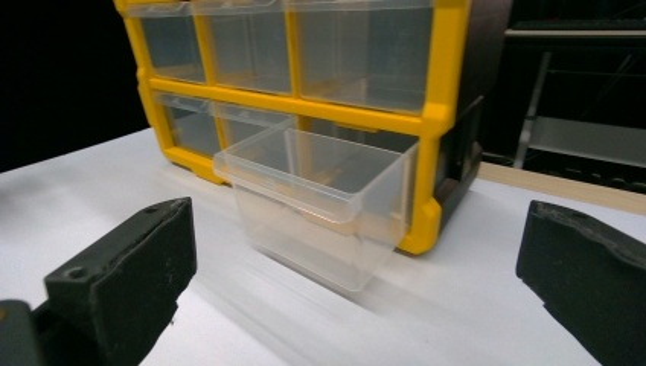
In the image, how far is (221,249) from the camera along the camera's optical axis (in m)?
0.305

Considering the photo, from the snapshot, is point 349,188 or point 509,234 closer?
point 349,188

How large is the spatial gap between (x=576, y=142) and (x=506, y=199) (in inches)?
56.25

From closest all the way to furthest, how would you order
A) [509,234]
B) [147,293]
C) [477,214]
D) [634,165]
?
[147,293], [509,234], [477,214], [634,165]

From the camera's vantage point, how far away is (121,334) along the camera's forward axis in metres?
0.061

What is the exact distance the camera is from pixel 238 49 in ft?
1.026

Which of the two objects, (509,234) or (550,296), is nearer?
(550,296)

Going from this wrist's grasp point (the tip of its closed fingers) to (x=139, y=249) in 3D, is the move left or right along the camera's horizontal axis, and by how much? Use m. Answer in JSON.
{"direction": "left", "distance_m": 0.046}

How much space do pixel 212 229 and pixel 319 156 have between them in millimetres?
139

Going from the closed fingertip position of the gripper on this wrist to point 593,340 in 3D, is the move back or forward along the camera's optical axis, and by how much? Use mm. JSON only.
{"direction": "back", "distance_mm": 42}

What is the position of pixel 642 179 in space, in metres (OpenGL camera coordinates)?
(1.364, 0.015, -1.406)

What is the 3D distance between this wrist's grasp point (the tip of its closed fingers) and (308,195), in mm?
78

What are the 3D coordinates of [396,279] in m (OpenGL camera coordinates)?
(0.059, -0.077, -0.261)

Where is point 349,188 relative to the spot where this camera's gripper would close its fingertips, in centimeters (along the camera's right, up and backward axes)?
(1.3, 0.2, -15.9)

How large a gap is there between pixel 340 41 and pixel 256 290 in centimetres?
20.1

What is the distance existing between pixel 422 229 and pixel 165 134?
1.216ft

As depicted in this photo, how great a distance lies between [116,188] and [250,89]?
239 mm

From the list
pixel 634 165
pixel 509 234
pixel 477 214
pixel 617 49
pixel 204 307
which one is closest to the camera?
pixel 204 307

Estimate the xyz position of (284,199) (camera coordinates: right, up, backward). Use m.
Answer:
(-0.023, -0.010, -0.198)

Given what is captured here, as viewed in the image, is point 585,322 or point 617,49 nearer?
point 585,322

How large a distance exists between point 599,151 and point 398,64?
1619 mm

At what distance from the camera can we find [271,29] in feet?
0.916

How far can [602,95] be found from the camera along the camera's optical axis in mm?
1412

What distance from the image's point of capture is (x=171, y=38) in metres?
0.367

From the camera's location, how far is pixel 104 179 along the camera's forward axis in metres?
0.450

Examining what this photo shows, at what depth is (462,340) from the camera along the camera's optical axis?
0.695 feet

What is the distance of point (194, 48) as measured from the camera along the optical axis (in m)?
0.350
